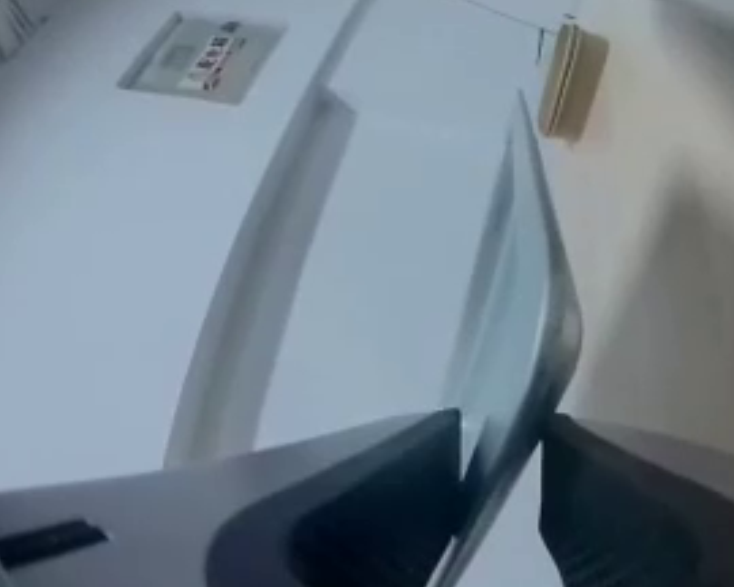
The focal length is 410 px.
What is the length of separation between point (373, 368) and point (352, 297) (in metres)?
0.219

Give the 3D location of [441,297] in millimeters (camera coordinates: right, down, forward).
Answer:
(219, 15, 1228)

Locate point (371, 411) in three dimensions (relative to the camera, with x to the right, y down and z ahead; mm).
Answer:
(4, 323, 1153)

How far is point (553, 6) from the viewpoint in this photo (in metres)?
1.291

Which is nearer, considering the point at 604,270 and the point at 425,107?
the point at 604,270

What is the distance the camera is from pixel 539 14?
1350mm

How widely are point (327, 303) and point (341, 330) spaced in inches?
3.63

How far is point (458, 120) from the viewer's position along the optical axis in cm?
136.5

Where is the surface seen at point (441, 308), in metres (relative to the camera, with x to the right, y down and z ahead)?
(0.217, 0.047, 1.220)

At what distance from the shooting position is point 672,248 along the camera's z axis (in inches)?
9.09

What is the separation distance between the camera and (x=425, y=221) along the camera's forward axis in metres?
1.313

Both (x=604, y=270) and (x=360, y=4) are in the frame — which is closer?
(x=604, y=270)

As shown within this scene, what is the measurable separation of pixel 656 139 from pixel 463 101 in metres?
1.261

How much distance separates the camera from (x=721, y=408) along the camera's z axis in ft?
0.533

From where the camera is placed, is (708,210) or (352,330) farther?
(352,330)

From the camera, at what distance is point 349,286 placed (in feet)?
4.180

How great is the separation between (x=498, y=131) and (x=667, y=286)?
49.98 inches

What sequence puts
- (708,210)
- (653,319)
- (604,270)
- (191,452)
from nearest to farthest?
(708,210), (653,319), (604,270), (191,452)

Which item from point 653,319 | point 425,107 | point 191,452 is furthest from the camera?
point 425,107

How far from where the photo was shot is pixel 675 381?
0.211 m

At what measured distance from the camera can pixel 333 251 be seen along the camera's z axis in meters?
1.315

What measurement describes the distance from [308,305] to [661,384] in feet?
3.625

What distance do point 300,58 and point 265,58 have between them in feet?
0.469
